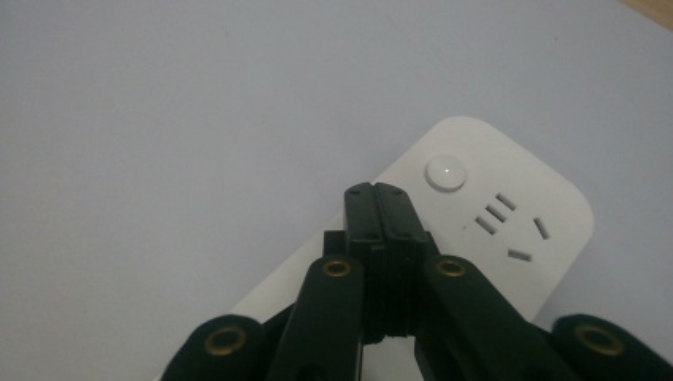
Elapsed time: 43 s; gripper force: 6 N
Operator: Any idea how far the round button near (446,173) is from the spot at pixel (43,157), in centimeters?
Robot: Approximately 18.2 centimeters
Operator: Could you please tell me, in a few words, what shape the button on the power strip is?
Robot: It is round.
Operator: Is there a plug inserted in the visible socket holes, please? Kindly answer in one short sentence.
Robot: No, the visible socket holes are empty.
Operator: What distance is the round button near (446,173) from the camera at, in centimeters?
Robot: Approximately 12.4 centimeters
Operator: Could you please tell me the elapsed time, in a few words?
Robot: 43 s
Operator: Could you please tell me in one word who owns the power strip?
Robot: Unknown
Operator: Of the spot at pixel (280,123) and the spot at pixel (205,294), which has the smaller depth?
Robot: The spot at pixel (205,294)
